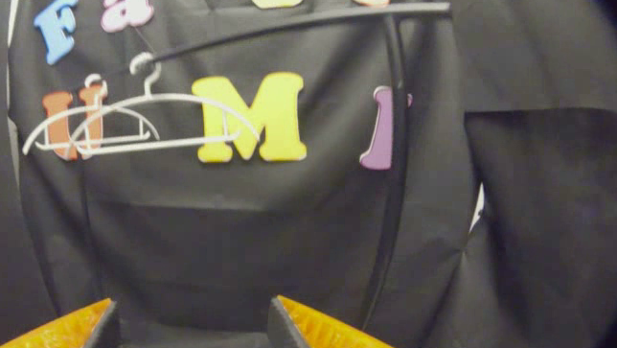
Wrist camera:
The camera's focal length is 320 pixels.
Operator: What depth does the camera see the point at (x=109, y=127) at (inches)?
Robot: The point at (x=109, y=127) sits about 35.2 inches away.
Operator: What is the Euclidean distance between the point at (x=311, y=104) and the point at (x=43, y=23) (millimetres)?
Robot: Approximately 1144 millimetres.
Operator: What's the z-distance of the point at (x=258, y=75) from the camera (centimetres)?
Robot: Its depth is about 92.0 centimetres.
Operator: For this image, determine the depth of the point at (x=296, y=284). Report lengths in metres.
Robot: Approximately 1.118 metres.
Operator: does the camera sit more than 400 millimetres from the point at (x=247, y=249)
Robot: Yes
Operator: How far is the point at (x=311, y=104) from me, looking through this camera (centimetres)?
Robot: 95.0 centimetres, roughly.
